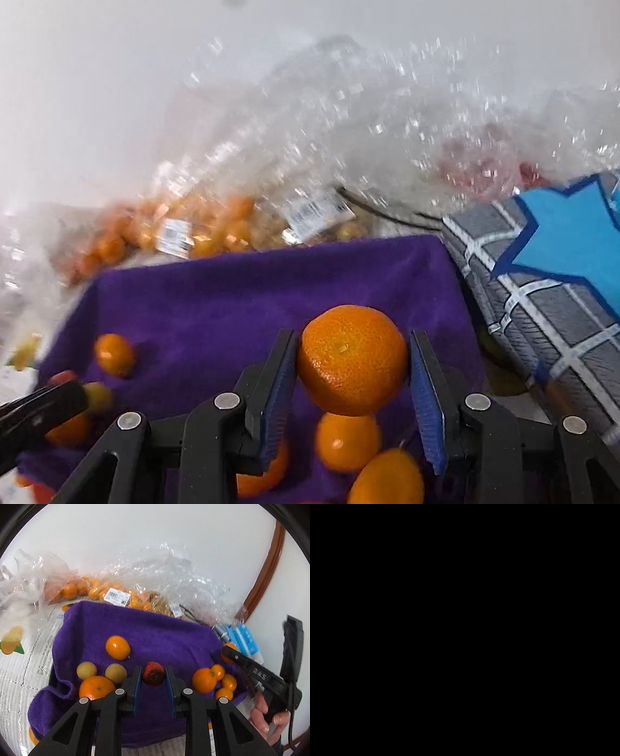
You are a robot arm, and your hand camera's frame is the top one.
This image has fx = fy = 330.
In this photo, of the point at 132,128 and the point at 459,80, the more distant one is the point at 132,128.
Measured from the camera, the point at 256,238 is 12.0 inches away.
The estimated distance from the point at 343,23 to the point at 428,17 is 3.5 inches.
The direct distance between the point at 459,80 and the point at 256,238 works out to 9.9 inches.
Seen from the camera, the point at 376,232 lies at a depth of 10.2 inches.
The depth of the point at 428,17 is 10.4 inches.
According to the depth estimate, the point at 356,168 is 11.4 inches from the camera.
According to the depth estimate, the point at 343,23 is 11.2 inches from the camera.
